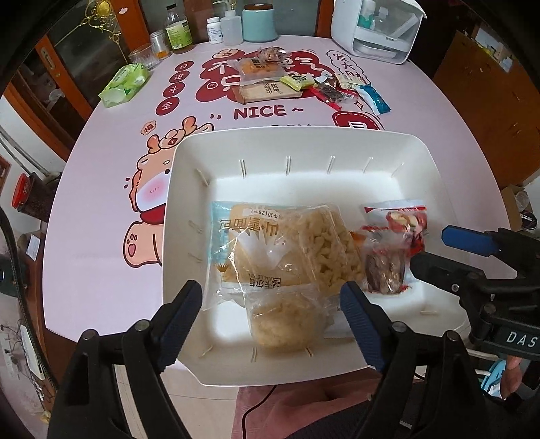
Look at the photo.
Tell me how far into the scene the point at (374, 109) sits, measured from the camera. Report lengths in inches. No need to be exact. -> 13 inches.
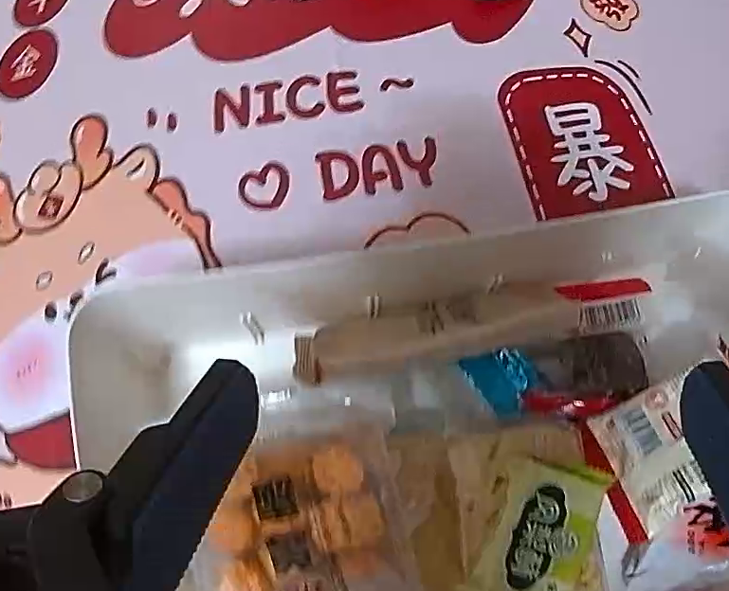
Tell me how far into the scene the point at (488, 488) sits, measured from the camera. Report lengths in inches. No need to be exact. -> 9 inches.
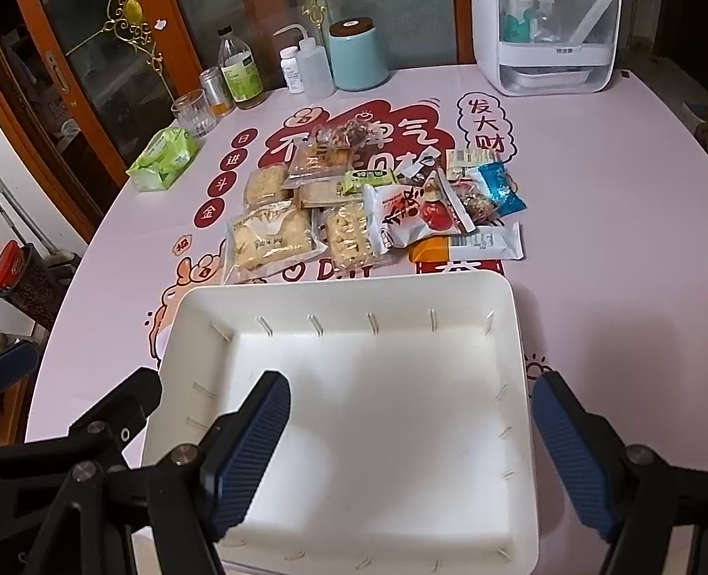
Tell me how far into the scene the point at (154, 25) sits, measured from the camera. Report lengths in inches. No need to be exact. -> 26 inches.
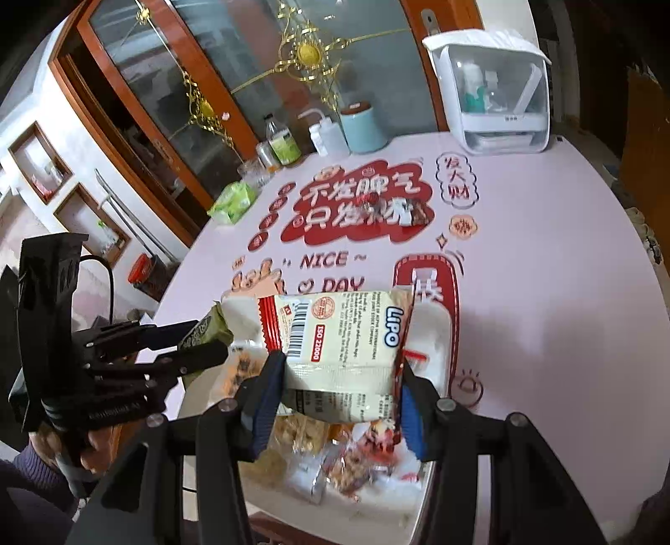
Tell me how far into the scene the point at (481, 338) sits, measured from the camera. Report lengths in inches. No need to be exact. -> 11 inches.
